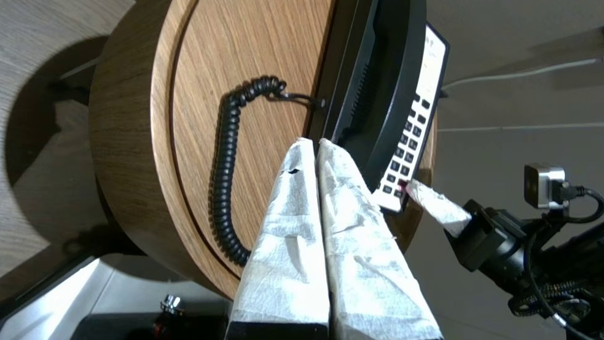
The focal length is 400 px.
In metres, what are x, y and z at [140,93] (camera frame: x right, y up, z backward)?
(-0.121, 0.058, -0.293)

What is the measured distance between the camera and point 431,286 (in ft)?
3.555

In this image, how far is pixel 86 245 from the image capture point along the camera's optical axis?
34.53 inches

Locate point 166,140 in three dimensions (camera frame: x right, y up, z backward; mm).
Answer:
(-100, 22, -292)

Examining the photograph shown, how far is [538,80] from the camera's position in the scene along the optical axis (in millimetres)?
845

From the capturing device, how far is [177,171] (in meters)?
0.299

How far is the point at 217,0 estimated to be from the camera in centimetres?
32.5

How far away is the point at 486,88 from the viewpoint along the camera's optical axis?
36.18 inches

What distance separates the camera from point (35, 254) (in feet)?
2.648

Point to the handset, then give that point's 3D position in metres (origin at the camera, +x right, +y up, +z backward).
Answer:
[392,69], at (0.081, 0.088, -0.354)

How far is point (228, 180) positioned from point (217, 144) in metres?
0.032

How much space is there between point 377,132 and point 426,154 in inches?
8.69

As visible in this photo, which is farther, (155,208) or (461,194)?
(461,194)

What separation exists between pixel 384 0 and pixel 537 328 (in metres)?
0.853

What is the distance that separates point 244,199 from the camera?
350mm

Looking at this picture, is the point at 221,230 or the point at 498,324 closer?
the point at 221,230

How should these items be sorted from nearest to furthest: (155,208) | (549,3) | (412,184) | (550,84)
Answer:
(155,208) → (412,184) → (549,3) → (550,84)

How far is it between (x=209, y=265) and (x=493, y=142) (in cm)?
98.4
